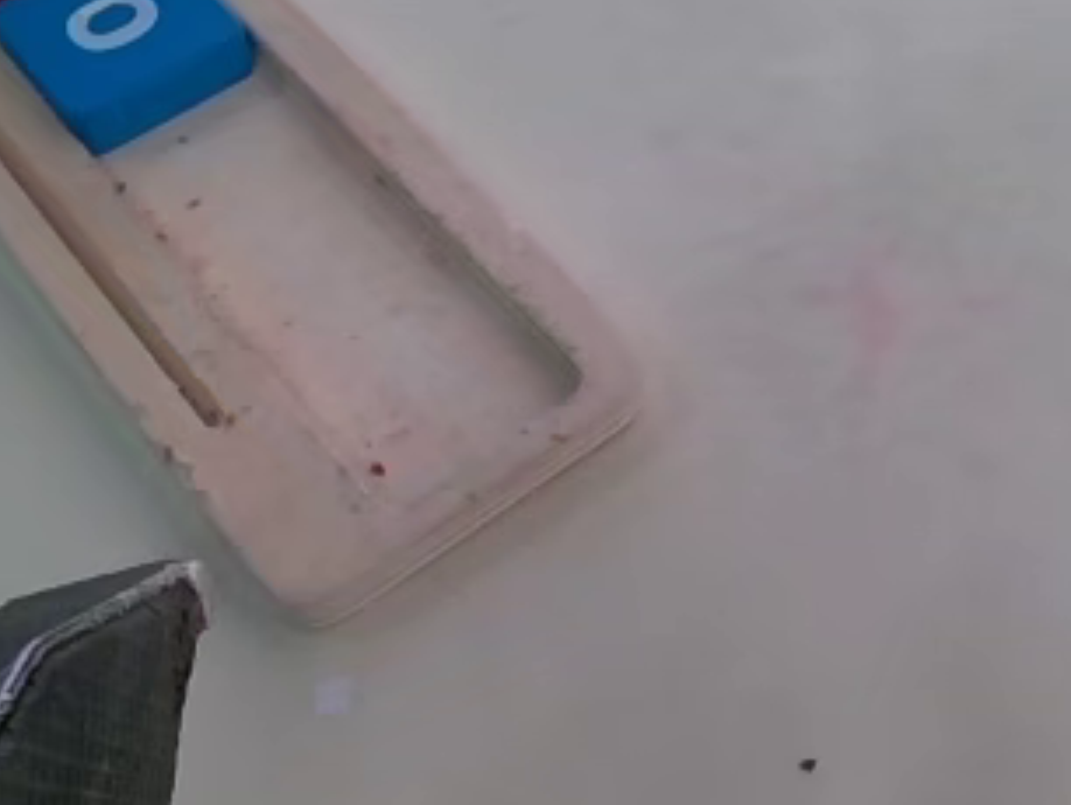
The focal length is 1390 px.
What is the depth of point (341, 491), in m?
0.189
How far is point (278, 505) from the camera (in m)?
0.188
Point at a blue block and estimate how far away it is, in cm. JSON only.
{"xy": [124, 40], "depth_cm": 22.2}
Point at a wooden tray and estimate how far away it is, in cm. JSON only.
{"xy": [344, 344], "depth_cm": 20.0}
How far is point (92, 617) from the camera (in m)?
0.083
